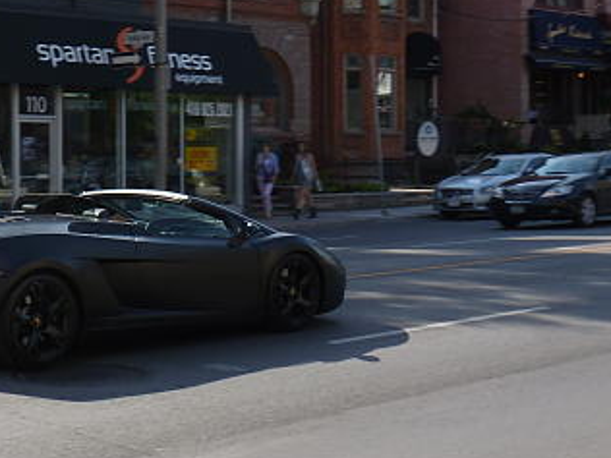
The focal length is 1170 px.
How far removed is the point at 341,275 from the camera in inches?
427

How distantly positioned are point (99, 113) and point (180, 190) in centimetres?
332

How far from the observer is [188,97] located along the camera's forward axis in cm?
2772

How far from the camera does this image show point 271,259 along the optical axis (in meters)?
10.2

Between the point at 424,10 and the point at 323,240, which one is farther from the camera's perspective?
the point at 424,10

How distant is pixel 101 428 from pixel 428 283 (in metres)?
7.76

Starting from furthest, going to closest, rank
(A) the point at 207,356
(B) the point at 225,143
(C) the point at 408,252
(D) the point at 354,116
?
1. (D) the point at 354,116
2. (B) the point at 225,143
3. (C) the point at 408,252
4. (A) the point at 207,356

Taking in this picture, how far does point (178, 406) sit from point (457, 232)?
1592cm

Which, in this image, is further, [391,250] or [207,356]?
[391,250]

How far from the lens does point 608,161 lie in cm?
2486

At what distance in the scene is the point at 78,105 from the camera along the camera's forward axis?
24962 mm

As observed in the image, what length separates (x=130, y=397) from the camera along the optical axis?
25.4 feet

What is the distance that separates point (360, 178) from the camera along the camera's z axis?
36.3 m

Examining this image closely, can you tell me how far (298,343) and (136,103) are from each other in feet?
56.2

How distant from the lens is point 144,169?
88.1 ft

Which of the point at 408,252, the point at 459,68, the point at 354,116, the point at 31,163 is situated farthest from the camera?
the point at 459,68

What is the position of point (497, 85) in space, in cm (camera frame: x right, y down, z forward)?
(685, -513, 4261)

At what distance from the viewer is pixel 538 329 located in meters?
10.9

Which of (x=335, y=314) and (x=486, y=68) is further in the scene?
(x=486, y=68)

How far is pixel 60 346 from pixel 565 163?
1781cm

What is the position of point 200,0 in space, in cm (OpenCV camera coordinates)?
(-272, -592, 3013)

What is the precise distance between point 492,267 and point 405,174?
75.0 ft

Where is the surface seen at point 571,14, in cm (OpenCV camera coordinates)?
(983, -799, 4436)
